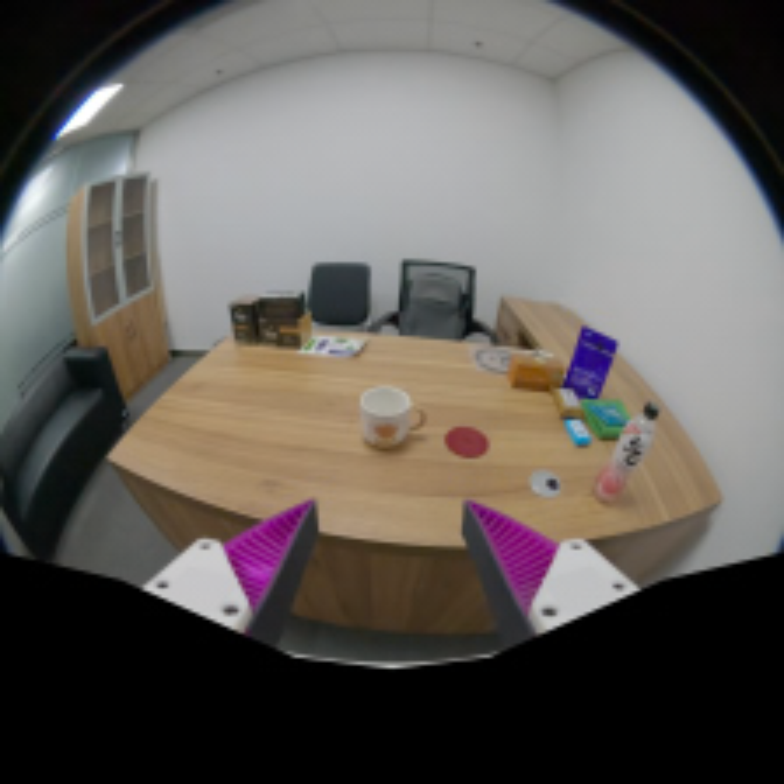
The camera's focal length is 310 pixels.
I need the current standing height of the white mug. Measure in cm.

9.0 cm.

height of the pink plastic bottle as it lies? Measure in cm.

19.8 cm.

